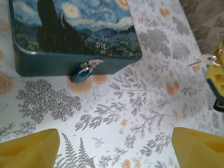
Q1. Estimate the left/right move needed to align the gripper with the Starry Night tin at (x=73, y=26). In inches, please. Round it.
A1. 2 in left

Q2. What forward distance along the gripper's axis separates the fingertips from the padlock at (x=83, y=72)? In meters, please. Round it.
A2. 0.12 m

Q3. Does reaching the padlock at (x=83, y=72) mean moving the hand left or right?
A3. left

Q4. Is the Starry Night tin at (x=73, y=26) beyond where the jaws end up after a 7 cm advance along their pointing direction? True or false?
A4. true

